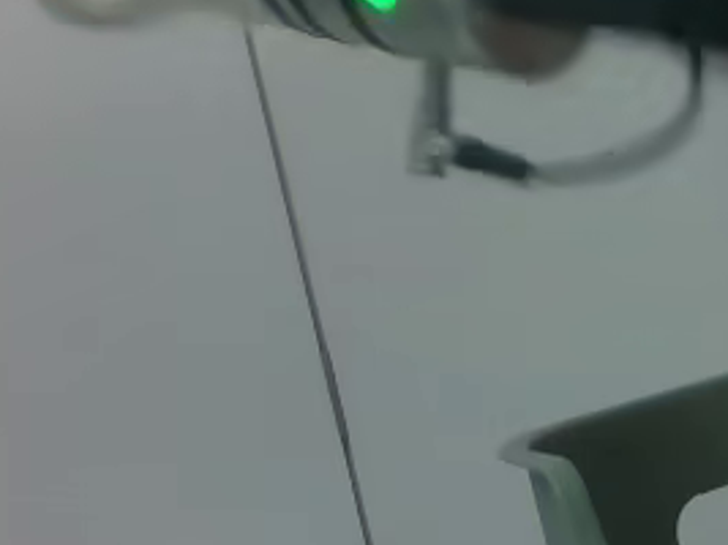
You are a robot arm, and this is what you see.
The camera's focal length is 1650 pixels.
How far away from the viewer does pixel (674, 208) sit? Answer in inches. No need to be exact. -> 35 in.
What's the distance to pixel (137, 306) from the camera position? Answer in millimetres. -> 812 mm.
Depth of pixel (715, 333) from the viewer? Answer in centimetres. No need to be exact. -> 90 cm.
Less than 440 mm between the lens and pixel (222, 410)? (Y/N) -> N.
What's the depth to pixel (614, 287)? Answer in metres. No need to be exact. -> 0.88 m.
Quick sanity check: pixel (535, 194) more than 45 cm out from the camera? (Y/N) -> Y.
